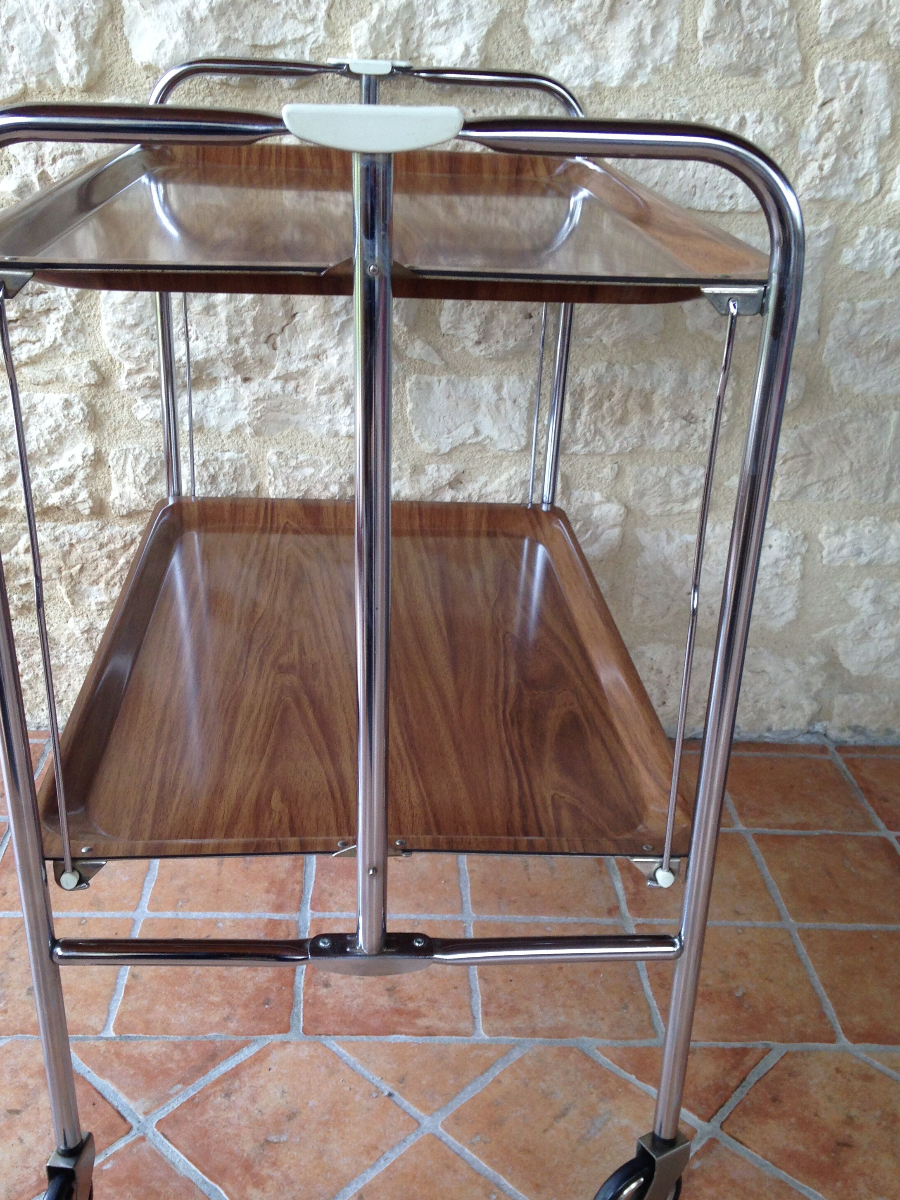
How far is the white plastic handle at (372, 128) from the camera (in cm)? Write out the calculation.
Edges: (284, 123), (463, 123)
True size ≈ 8.4 cm
Size in pixels = 463 - 284 = 179 px
Focal length ≈ 1280 px
Depth = focal length * true size / size in pixels = 1280 * 8.4 / 179 = 60.1 cm
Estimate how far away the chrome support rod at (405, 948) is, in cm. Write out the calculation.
Edges: (51, 952), (678, 952)
True size ≈ 38.3 cm
Size in pixels = 678 - 51 = 627 px
Depth = focal length * true size / size in pixels = 1280 * 38.3 / 627 = 78.2 cm
